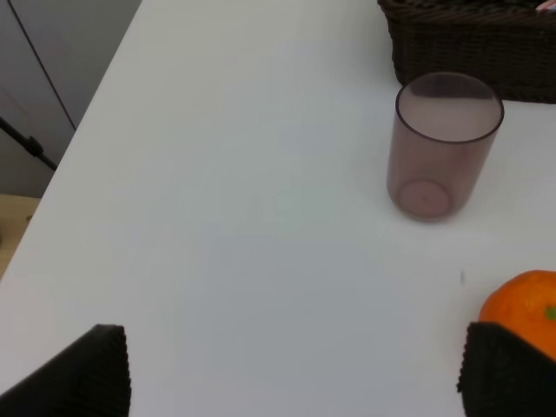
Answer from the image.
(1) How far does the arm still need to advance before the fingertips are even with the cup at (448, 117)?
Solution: 284mm
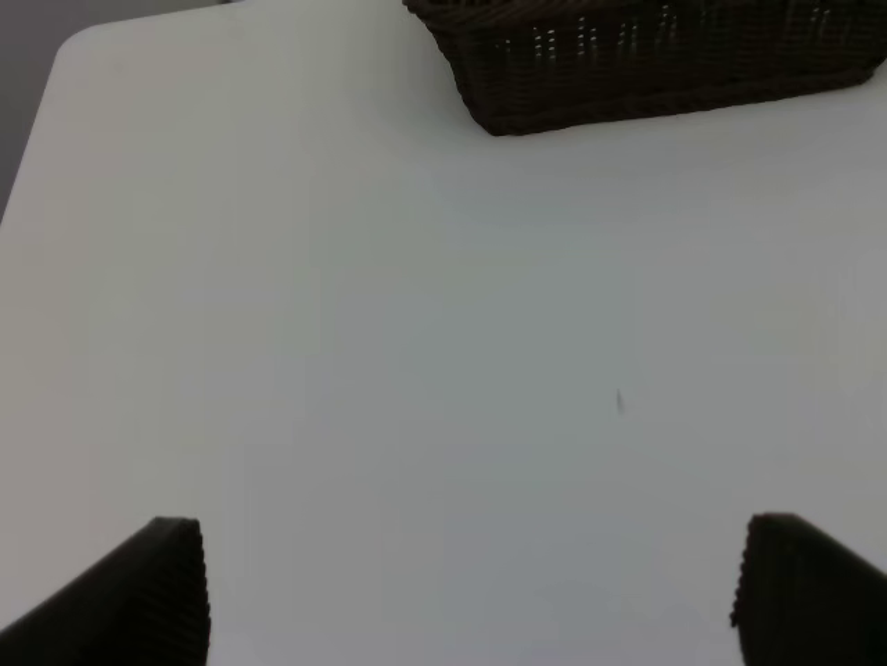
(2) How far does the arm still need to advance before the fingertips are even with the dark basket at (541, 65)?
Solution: 366mm
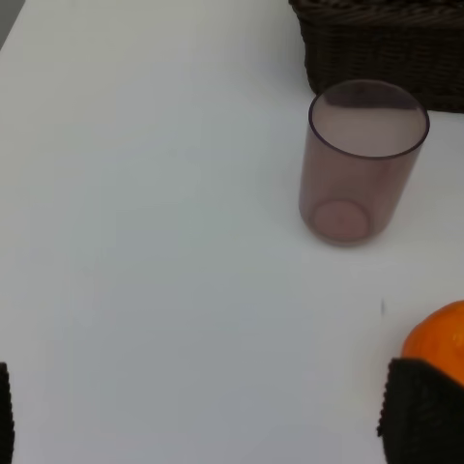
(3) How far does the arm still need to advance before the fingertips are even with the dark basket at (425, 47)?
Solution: 300mm
